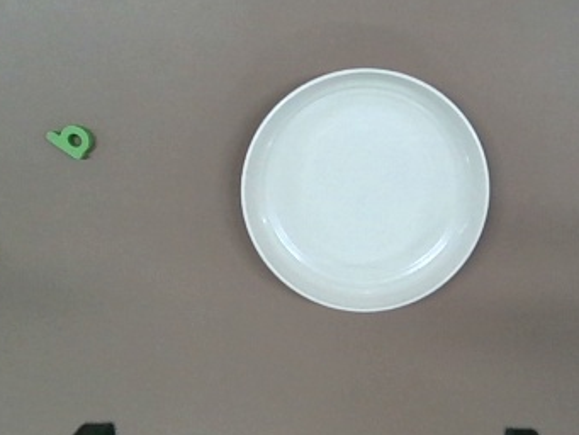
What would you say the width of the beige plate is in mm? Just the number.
199
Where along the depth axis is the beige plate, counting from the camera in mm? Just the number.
544
